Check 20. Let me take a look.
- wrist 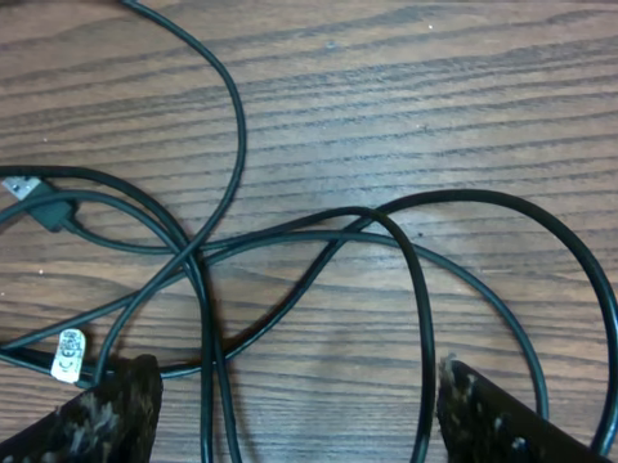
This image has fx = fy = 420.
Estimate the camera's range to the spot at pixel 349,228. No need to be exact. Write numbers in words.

One hundred eighty-two millimetres.

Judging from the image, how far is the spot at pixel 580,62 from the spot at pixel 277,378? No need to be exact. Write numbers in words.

One hundred ninety-seven millimetres.

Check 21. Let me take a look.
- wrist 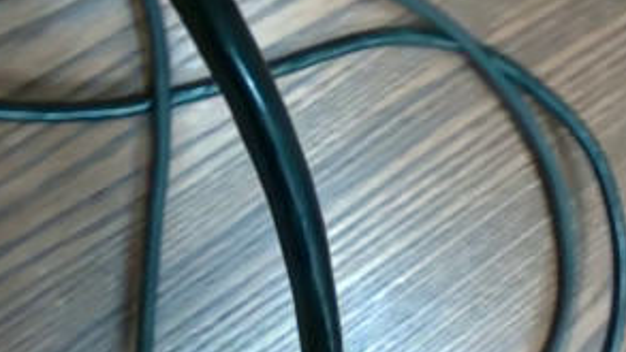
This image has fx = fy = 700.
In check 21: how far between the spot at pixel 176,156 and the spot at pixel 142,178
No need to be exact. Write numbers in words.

Ten millimetres.

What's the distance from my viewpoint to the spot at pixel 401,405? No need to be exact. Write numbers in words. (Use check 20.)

One hundred eighty-four millimetres.

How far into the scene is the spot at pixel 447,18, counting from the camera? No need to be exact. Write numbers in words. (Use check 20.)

One hundred eighty-eight millimetres.

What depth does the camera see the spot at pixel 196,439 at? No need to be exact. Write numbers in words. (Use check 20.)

One hundred eighty-two millimetres.

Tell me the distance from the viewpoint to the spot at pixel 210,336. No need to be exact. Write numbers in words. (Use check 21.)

One hundred eighty-four millimetres.

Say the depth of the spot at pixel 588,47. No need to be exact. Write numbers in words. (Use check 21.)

Two hundred five millimetres.

